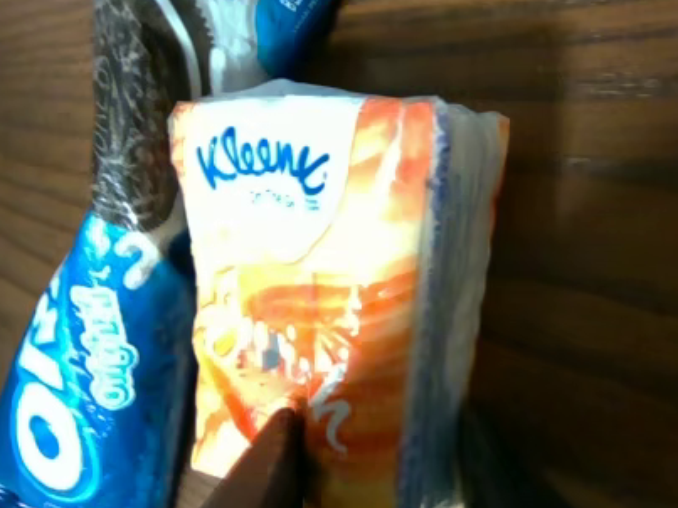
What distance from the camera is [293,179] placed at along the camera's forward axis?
0.250 ft

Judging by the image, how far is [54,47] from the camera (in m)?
0.18

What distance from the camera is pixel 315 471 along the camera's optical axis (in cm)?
8.2

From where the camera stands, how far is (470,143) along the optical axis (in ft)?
0.24

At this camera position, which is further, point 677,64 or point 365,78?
point 365,78

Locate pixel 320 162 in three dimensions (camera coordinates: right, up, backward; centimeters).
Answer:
(-0.2, 1.2, -7.4)

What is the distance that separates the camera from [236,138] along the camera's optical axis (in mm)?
80

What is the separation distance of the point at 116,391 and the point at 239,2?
81 mm

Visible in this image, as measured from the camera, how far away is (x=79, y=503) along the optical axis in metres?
0.14

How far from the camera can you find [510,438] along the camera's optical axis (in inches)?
3.60

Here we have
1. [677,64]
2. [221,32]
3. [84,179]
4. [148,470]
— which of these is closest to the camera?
[677,64]

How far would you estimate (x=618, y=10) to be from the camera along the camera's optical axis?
7.7 cm

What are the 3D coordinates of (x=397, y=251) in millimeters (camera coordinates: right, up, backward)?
(8, 0, -72)

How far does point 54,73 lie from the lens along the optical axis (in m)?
0.18

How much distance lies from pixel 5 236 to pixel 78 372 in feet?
0.41

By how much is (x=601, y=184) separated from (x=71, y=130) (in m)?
0.16

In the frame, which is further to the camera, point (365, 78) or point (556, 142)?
point (365, 78)

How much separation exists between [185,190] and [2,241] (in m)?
0.16

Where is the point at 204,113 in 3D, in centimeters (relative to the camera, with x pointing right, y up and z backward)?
(-2.0, 2.1, -8.4)

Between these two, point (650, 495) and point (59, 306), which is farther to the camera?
point (59, 306)

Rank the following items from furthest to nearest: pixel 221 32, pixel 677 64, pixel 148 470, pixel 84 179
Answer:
pixel 84 179, pixel 148 470, pixel 221 32, pixel 677 64

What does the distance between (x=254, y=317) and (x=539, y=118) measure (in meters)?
0.05
